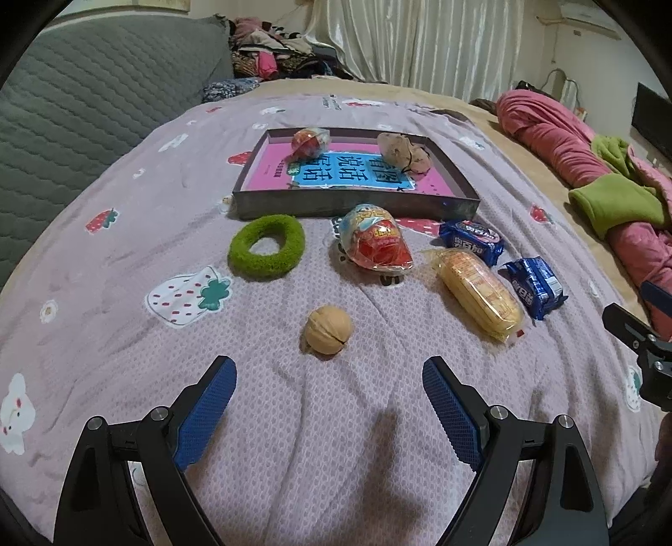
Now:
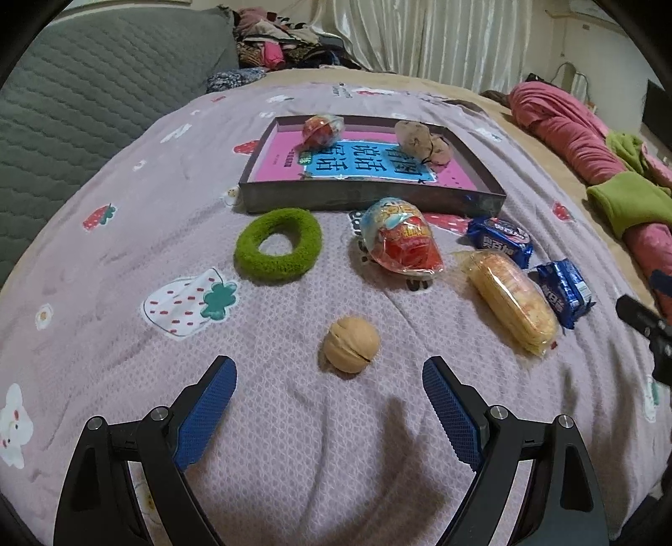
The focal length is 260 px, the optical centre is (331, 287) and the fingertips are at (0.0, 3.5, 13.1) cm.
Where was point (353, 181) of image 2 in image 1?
[337, 190]
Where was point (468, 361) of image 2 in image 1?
[434, 345]
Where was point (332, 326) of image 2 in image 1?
[312, 315]
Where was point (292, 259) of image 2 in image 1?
[279, 258]
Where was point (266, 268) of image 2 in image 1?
[255, 265]
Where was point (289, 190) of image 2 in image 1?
[279, 198]
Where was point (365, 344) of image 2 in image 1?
[339, 328]
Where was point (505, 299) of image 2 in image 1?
[468, 290]
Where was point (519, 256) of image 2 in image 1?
[488, 254]
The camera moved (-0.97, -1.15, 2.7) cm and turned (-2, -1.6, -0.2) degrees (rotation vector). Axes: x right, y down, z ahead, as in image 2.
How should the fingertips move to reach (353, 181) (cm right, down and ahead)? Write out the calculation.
Same point in image 1: (337, 190)
Lens distortion: too large to triangulate
Estimated depth ≈ 24.0 cm
Right of the camera ≈ 2.2 cm
Down from the camera ≈ -10.5 cm
Offset = (right, down, depth) − fingertips = (2.2, -10.5, 24.0) − (0.0, 3.5, 13.1) = (2.2, -14.0, 10.9) cm
Would closing now pinch that exact spot? no
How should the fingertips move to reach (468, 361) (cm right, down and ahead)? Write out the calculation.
Same point in image 1: (434, 345)
Lens distortion: too large to triangulate
Estimated depth ≈ 14.8 cm
Right of the camera ≈ 8.9 cm
Down from the camera ≈ 4.8 cm
Offset = (right, down, depth) − fingertips = (8.9, 4.8, 14.8) − (0.0, 3.5, 13.1) = (8.9, 1.3, 1.7) cm
Would closing now pinch that exact spot? no
